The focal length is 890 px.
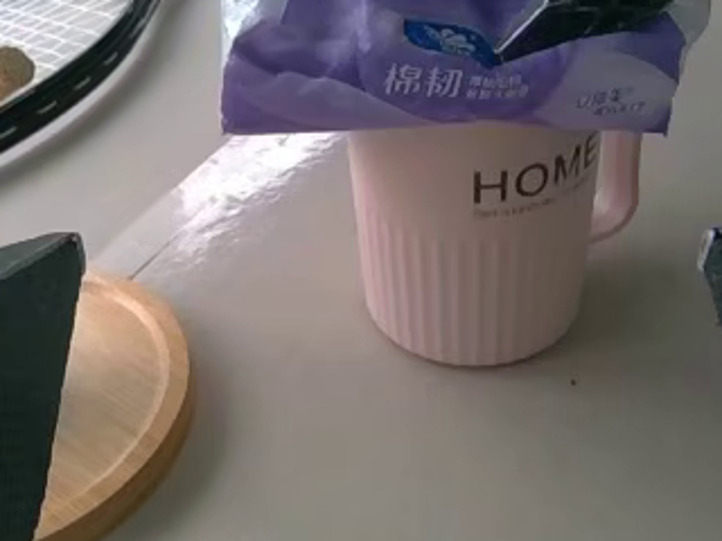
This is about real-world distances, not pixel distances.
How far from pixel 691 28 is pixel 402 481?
14.3cm

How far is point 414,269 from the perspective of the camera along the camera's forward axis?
0.266m

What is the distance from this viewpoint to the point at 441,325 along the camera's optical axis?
272mm

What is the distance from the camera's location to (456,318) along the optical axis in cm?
26.9

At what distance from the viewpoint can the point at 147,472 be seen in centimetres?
25.4

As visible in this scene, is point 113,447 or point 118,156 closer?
point 113,447

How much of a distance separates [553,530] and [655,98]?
113 mm

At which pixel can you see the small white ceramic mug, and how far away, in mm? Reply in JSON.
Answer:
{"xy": [492, 255], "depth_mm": 255}

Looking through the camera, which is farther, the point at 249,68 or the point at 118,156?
the point at 118,156

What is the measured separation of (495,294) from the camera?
0.867ft

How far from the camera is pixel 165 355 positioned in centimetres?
28.2

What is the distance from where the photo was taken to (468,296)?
26.5cm

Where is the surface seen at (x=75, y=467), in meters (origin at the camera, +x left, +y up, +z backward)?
(0.081, -0.056, -0.251)

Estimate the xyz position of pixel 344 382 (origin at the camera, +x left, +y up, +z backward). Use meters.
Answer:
(0.005, -0.035, -0.281)

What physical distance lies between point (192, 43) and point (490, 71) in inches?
13.83

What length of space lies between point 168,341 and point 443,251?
9.5 cm

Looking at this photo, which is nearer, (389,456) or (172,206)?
(389,456)

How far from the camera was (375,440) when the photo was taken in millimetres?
261
